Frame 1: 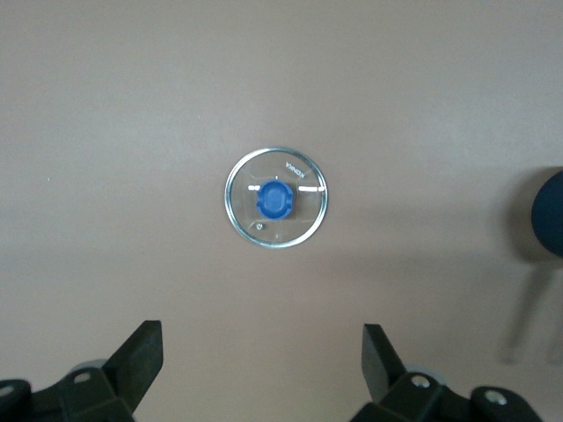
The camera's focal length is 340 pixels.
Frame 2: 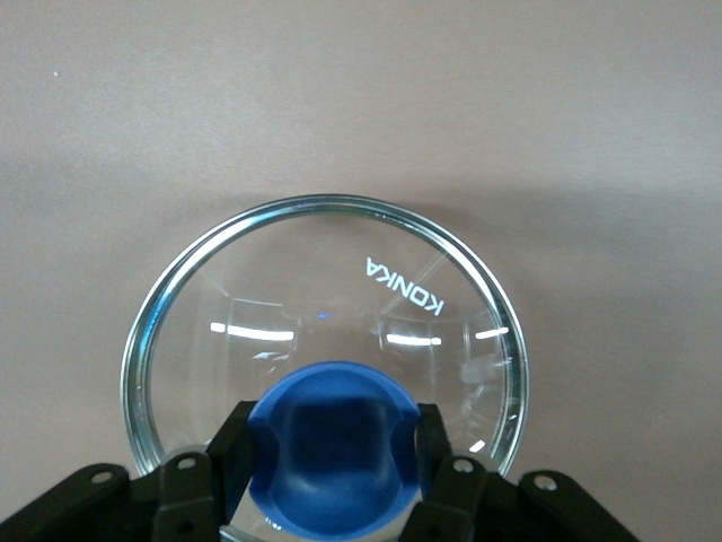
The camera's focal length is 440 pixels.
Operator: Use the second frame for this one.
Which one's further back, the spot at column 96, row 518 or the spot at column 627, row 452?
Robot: spot at column 627, row 452
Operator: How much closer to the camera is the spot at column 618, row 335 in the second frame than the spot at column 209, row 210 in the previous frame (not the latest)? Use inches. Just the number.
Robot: 13.0
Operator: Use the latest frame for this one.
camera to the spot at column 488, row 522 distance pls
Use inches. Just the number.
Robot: 4.1
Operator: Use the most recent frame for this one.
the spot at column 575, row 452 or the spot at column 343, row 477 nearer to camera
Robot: spot at column 343, row 477
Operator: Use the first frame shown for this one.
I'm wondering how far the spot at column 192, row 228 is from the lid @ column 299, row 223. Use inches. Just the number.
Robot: 7.3
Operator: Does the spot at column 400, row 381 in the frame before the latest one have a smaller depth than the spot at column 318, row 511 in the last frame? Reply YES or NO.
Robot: YES
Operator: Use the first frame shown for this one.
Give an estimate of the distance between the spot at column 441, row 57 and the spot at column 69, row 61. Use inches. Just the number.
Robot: 24.1
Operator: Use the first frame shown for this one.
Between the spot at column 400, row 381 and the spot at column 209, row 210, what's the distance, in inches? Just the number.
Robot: 20.0
